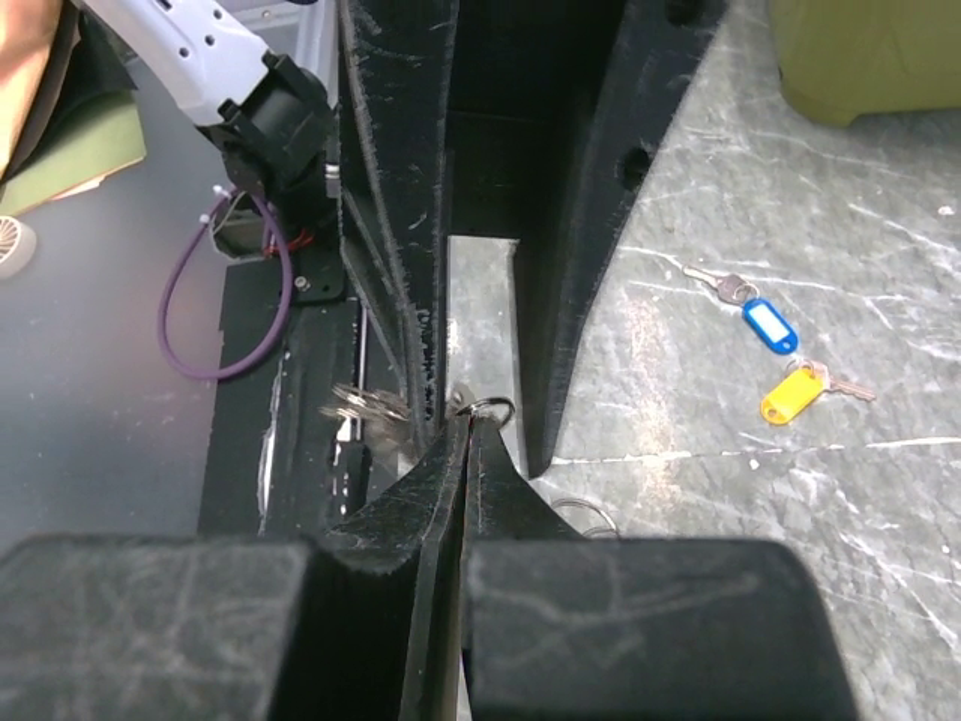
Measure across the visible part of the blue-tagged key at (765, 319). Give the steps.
True size ≈ 8.3 cm
Endpoints: (712, 273), (796, 347)
Apparent size = √((796 - 712)² + (347 - 273)²) = 112 px
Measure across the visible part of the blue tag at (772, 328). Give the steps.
True size ≈ 4.8 cm
Endpoints: (748, 301), (792, 350)
Apparent size = √((792 - 748)² + (350 - 301)²) = 66 px
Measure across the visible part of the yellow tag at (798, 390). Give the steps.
True size ≈ 5.0 cm
Endpoints: (766, 420), (816, 374)
Apparent size = √((816 - 766)² + (420 - 374)²) = 68 px
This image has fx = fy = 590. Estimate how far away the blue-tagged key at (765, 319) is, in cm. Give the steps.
Depth = focal length × true size / apparent size = 590 × 8.3 / 112 = 43.7 cm
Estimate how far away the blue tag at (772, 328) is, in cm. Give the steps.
Depth = focal length × true size / apparent size = 590 × 4.8 / 66 = 42.9 cm
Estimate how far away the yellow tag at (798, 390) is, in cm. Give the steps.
Depth = focal length × true size / apparent size = 590 × 5.0 / 68 = 43.4 cm
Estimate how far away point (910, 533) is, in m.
0.376
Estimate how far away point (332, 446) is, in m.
0.458
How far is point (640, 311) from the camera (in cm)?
46.1
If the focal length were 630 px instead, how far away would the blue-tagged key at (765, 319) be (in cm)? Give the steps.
Depth = focal length × true size / apparent size = 630 × 8.3 / 112 = 46.7 cm
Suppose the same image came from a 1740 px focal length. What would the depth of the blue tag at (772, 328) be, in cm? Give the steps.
Depth = focal length × true size / apparent size = 1740 × 4.8 / 66 = 126.5 cm
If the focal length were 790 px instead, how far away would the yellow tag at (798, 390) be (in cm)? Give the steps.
Depth = focal length × true size / apparent size = 790 × 5.0 / 68 = 58.1 cm
